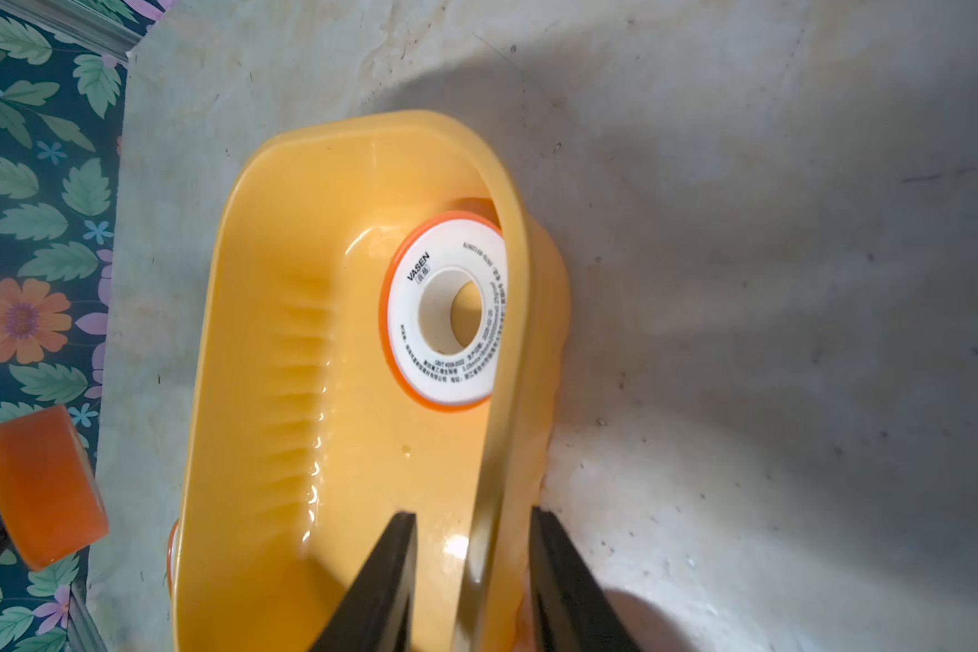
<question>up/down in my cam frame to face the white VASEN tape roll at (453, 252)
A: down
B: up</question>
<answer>B: up</answer>
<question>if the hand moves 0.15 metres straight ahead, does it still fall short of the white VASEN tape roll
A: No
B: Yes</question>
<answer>A: No</answer>
